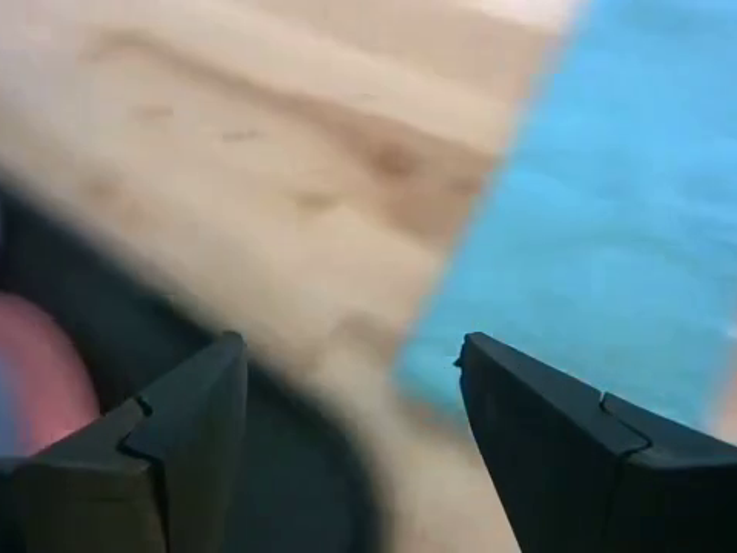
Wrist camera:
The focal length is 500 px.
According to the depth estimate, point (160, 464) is 5.9 cm from the camera.
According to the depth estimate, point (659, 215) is 26.0 cm from the camera.
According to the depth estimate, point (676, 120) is 26.7 cm from the camera.
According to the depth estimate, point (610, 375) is 24.9 cm from the camera.
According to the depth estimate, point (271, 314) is 29.4 cm from the camera.
